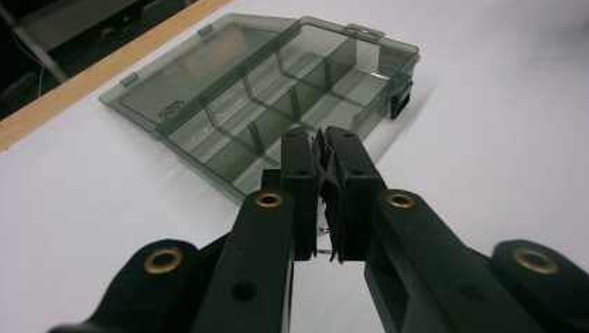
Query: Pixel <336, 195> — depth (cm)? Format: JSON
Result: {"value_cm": 8.9}
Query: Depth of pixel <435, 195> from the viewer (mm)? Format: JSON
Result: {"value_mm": 222}
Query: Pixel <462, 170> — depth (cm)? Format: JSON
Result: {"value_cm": 23.1}
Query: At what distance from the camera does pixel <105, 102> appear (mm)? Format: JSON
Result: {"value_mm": 329}
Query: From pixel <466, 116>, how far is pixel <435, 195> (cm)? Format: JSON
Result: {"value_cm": 9.0}
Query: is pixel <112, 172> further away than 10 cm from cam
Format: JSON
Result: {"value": true}
